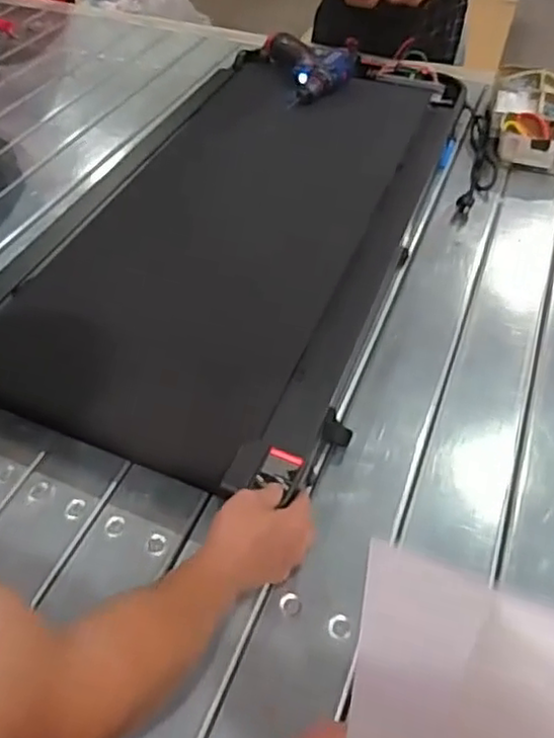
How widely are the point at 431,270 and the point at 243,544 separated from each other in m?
0.600

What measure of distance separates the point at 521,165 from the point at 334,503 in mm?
840

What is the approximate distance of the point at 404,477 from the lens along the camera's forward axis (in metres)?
0.793

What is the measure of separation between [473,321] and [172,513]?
0.511 m

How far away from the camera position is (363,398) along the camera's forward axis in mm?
863

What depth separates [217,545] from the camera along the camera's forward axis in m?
0.585

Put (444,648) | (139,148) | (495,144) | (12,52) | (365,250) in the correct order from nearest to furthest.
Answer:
(444,648) → (365,250) → (139,148) → (495,144) → (12,52)

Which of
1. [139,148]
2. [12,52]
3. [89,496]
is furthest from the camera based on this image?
[12,52]

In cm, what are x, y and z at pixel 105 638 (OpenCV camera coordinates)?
(-9.8, 15.1, 39.0)

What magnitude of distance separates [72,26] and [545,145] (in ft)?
4.187

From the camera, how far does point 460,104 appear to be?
52.40 inches

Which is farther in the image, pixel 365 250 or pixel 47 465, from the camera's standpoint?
pixel 365 250

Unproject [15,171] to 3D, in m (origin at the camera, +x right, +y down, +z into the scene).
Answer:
(-0.532, -0.402, 1.292)

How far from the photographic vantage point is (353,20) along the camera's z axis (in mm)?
1513

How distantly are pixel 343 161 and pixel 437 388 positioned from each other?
54.7cm

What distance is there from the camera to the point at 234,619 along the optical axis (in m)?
0.665

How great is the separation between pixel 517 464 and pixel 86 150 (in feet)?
3.358

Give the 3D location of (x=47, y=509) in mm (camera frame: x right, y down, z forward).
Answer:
(-253, 152, 734)

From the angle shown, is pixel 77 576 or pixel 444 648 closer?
pixel 444 648

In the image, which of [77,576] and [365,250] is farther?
[365,250]

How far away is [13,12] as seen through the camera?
1.921 m

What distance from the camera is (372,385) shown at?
34.54 inches

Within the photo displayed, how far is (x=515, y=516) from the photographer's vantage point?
30.31 inches
